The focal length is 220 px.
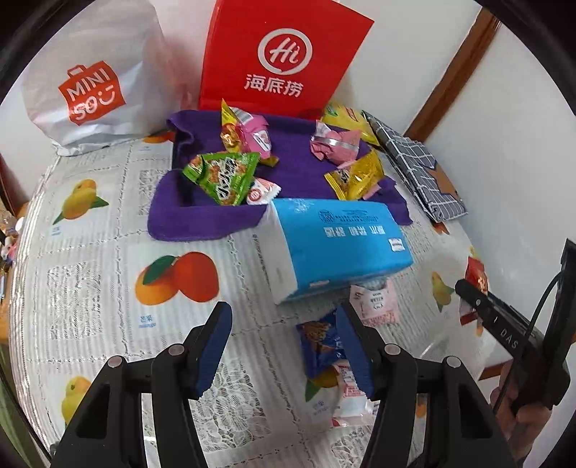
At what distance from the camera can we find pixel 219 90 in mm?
266

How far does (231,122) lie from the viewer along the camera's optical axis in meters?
0.239

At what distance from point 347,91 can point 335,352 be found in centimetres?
56.9

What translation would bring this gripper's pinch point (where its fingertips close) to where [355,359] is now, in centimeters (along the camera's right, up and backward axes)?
(3.1, -1.2, 4.8)

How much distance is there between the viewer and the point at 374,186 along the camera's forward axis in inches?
12.82

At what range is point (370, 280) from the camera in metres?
0.235

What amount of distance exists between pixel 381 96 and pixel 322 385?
675 mm

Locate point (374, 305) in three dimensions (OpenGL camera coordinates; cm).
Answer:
(9.7, -6.0, -21.9)

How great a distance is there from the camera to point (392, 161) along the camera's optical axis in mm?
450

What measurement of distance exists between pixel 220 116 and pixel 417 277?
0.390 meters

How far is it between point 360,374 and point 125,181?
0.300 meters

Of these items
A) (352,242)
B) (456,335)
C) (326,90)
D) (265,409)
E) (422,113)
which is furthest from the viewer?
(422,113)

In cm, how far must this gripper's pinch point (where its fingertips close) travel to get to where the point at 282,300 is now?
6.3

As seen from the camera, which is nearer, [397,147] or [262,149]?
[262,149]

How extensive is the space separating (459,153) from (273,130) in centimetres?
59.7

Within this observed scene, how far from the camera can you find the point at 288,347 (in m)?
0.188

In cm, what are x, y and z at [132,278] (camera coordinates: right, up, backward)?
(-14.2, -2.7, -17.1)

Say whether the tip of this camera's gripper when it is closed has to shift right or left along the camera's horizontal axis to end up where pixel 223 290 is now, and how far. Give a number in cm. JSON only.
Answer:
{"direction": "left", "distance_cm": 5.6}

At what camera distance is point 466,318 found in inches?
6.26

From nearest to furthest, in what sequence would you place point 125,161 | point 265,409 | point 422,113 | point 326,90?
1. point 265,409
2. point 125,161
3. point 326,90
4. point 422,113

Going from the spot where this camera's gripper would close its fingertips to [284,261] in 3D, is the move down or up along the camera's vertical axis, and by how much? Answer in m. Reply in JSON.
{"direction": "up", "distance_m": 0.026}

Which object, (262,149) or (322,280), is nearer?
(322,280)

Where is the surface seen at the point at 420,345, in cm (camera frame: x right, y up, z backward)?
(17.6, -12.3, -22.7)

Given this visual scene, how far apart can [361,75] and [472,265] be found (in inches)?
20.02

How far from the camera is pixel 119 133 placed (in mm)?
226

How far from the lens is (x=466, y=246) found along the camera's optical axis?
1.338 ft

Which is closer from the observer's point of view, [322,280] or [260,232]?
[322,280]
